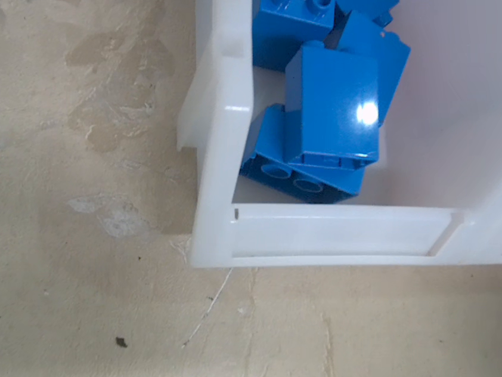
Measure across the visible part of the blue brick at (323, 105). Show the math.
Real size ≈ 3.6 cm
Edges: (286, 104), (377, 107)
Apparent size = √((377 - 286)² + (107 - 104)²) = 91 px
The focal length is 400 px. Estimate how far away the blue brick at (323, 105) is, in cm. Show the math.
Distance from the camera = focal length × real size / apparent size = 400 × 3.6 / 91 = 15.8 cm
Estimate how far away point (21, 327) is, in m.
0.17
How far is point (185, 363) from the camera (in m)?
0.18
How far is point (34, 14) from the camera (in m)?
0.18
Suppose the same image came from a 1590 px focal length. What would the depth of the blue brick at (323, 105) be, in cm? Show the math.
Distance from the camera = focal length × real size / apparent size = 1590 × 3.6 / 91 = 62.9 cm
